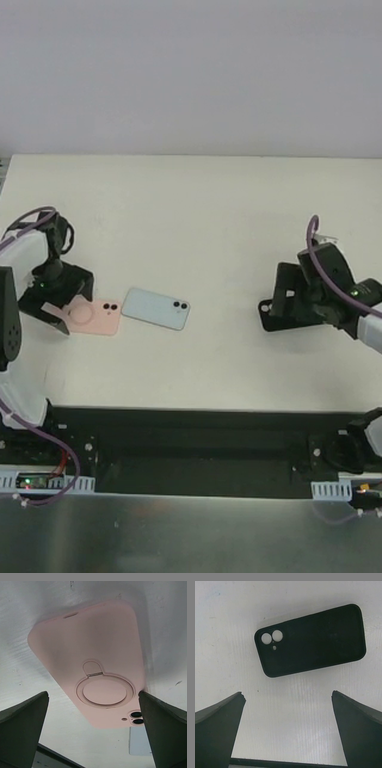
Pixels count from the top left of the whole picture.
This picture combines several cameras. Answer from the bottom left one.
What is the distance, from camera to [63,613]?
10.6 cm

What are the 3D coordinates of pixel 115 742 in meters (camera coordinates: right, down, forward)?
(0.039, 0.124, 0.275)

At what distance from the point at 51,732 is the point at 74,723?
0.220 ft

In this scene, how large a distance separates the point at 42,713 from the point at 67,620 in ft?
0.27

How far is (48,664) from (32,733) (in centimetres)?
5.6

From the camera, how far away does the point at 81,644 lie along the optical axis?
11.2 centimetres

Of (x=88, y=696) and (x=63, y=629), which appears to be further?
(x=88, y=696)

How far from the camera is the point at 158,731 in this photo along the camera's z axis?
103 millimetres

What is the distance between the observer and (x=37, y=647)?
11.9cm

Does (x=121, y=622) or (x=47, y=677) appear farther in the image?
(x=47, y=677)

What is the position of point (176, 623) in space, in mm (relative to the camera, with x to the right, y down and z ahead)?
(57, -35, 103)

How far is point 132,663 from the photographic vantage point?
4.82 inches

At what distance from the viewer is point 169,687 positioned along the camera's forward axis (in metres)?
0.15

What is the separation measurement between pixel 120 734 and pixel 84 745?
3.74 inches

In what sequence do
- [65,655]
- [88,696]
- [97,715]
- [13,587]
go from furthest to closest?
[97,715], [88,696], [65,655], [13,587]

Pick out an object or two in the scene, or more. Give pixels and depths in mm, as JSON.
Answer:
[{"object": "case", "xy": [94, 659], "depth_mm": 121}]

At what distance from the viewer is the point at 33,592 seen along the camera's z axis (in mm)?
98

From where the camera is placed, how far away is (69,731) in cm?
25.7
